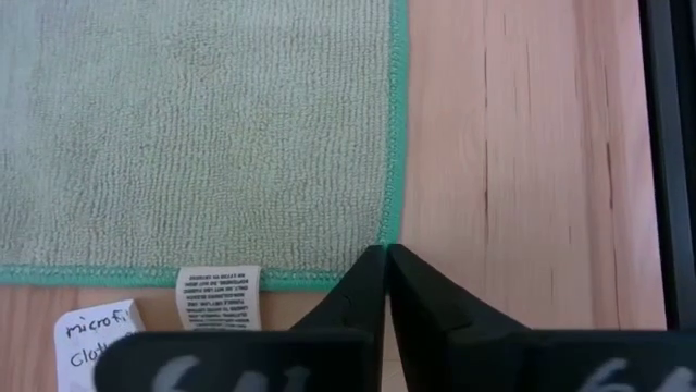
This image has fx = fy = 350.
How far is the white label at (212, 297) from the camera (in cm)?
11.1
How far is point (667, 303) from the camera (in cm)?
11.1
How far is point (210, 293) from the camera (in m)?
0.110
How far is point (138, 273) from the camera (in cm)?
11.6
